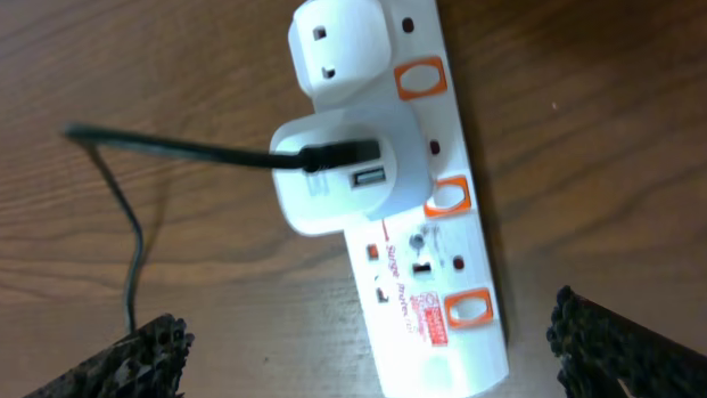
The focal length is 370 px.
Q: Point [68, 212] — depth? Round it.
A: approx. 29 centimeters
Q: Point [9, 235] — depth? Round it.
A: approx. 32 centimeters
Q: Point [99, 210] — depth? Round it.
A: approx. 28 centimeters
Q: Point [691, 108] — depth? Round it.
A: approx. 15 centimeters
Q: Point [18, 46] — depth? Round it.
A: approx. 28 centimeters
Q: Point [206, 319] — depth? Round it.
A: approx. 26 centimeters
